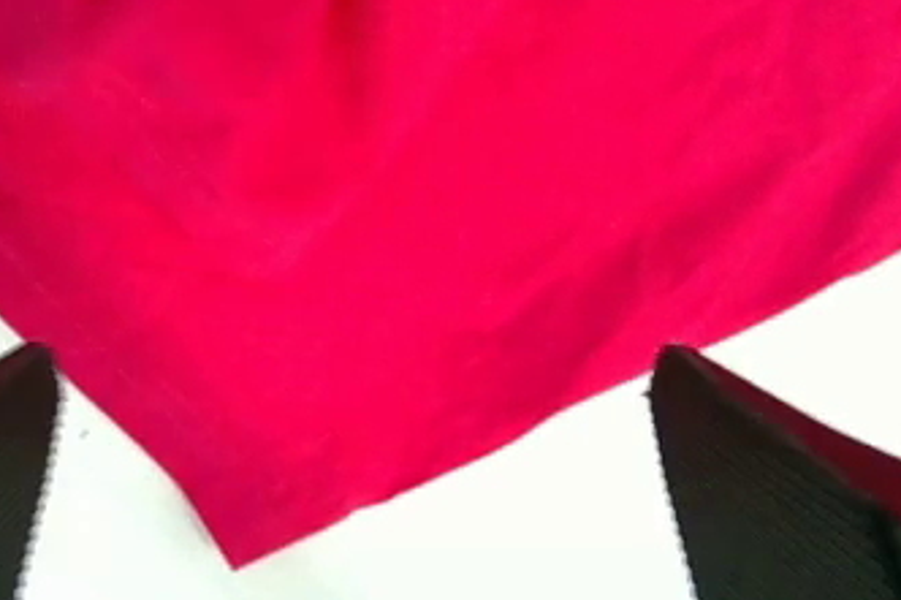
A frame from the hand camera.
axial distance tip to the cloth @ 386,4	12 cm
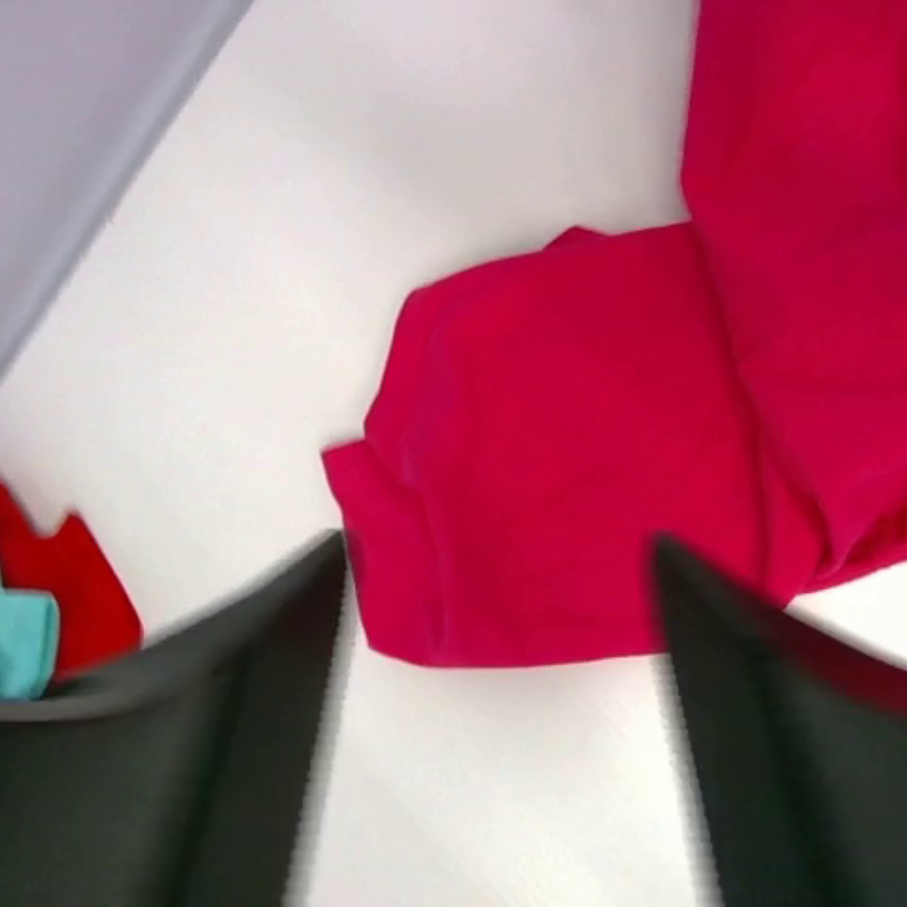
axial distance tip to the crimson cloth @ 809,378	14 cm
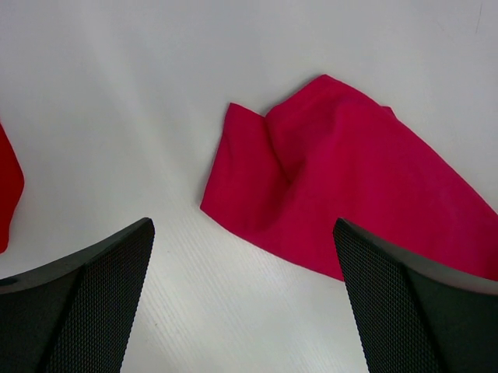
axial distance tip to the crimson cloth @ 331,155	17 cm
